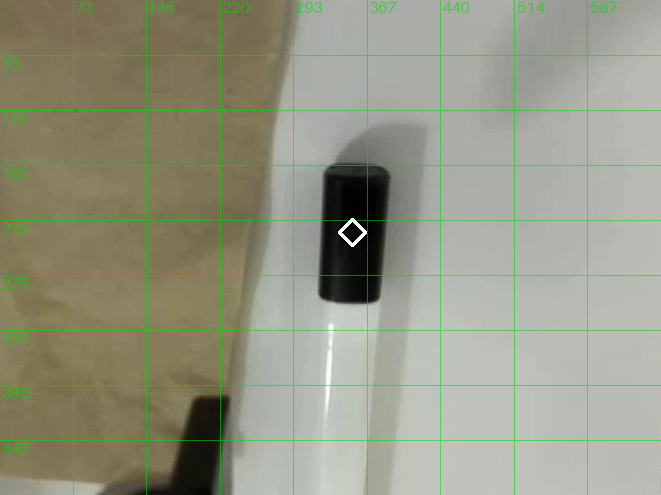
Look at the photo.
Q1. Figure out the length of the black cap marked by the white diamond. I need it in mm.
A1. Approximately 37 mm.

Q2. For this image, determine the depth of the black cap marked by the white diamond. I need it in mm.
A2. Approximately 213 mm.

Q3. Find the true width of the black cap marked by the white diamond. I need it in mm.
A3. Approximately 17 mm.

